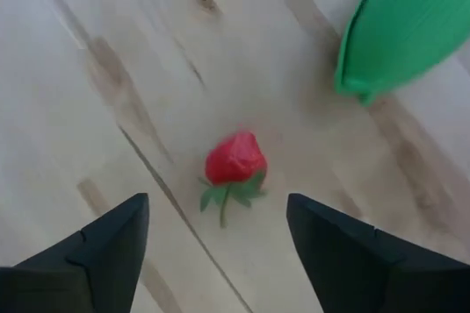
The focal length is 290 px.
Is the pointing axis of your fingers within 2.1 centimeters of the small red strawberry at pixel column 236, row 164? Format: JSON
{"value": true}
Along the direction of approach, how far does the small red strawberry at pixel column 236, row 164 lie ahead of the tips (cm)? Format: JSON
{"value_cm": 3.1}
